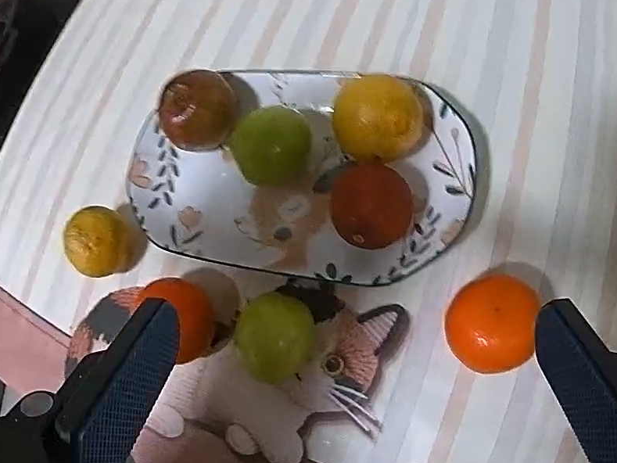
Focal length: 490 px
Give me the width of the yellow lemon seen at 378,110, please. The width of the yellow lemon seen at 378,110 is 6.4 cm.
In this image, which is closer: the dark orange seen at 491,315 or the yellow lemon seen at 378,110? Of the dark orange seen at 491,315 and the yellow lemon seen at 378,110, the one in front from the camera's view is the dark orange.
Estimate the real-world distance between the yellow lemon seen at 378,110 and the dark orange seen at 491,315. The segment joining the yellow lemon seen at 378,110 and the dark orange seen at 491,315 has a length of 14.7 cm.
